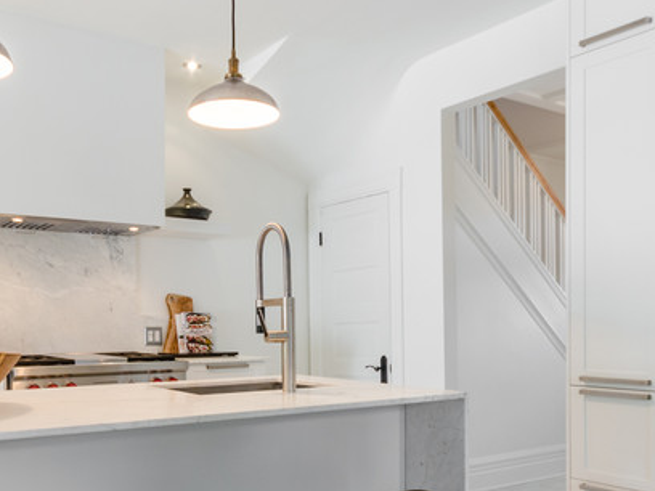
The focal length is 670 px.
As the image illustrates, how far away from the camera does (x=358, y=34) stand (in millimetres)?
3939

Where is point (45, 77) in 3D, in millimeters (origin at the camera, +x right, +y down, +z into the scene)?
(-1569, -912, 3661)

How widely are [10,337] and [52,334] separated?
25 centimetres

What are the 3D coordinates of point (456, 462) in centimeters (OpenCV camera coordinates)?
(40, 70, 214)

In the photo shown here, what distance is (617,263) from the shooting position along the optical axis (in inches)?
112

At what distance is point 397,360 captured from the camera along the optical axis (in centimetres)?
429

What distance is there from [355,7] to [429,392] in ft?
7.46

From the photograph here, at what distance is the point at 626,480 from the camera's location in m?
2.72

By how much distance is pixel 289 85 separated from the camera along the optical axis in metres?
4.39

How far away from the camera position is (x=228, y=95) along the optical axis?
7.83 feet

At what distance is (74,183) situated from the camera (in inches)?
146

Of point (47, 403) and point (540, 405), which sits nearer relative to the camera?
point (47, 403)

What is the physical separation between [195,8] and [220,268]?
6.16 ft

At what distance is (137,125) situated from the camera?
13.1 feet

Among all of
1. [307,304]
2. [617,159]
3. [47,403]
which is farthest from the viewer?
[307,304]

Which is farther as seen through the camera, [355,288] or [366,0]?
[355,288]

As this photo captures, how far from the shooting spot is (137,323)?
4386 millimetres

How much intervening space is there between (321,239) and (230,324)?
36.9 inches

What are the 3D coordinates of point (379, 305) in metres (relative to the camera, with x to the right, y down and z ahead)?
(0.32, 0.42, 4.48)

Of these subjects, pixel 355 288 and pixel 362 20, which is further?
pixel 355 288

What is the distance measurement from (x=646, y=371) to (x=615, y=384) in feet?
0.45

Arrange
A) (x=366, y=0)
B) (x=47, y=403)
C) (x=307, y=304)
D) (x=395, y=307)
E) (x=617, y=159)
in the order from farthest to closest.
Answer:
(x=307, y=304) → (x=395, y=307) → (x=366, y=0) → (x=617, y=159) → (x=47, y=403)

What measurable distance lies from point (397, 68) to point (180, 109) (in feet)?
5.17
